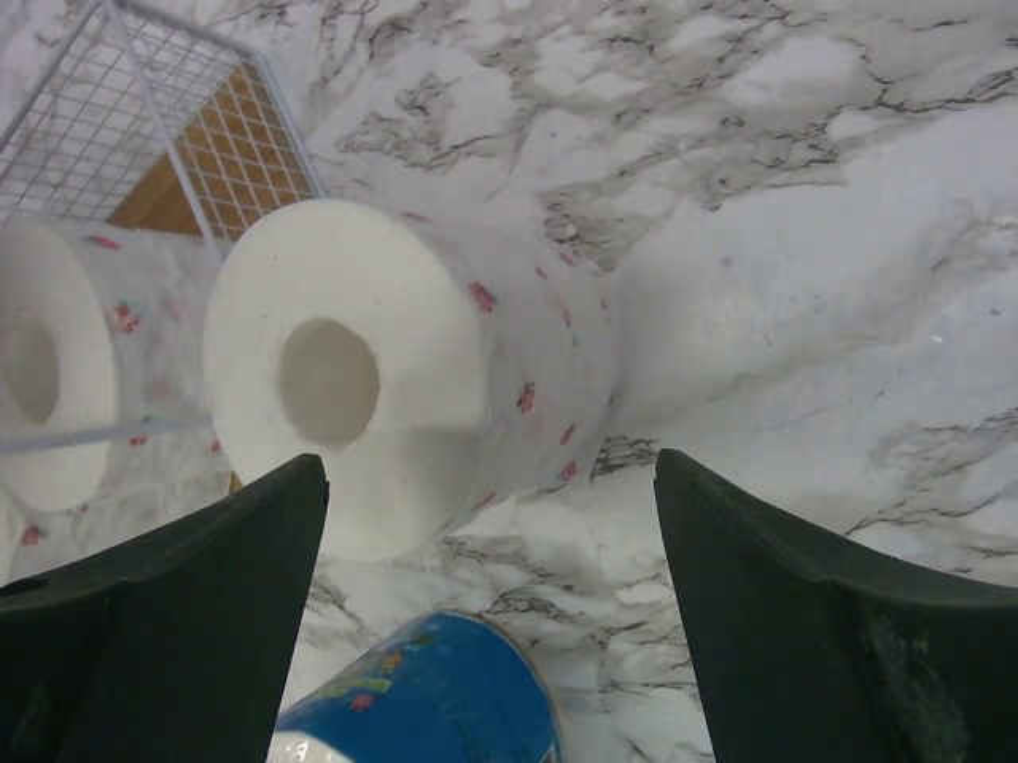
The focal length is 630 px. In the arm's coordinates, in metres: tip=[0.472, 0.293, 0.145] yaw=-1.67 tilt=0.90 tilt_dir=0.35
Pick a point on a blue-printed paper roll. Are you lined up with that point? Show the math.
Blue-printed paper roll: at (442, 692)
Going straight down, the gripper lands at: (642, 408)
Offset right in the picture ≈ -0.070 m
Offset up in the picture ≈ -0.117 m
Picture right, in the arm's axes = (cos(yaw), sin(yaw)) = (cos(-1.67), sin(-1.67)) = (-0.099, -0.995)
Picture up, in the arm's axes = (-sin(yaw), cos(yaw)) = (0.995, -0.099)
Move = offset right × picture right + offset up × picture up = -0.070 × (-0.099, -0.995) + (-0.117) × (0.995, -0.099) = (-0.109, 0.081) m
New position = tip + move = (0.472, 0.293) + (-0.109, 0.081) = (0.363, 0.374) m
Length of the move = √((-0.109)² + 0.081²) = 0.136 m
Lined up (within 0.02 m)? 0.136 ≥ 0.02, so no
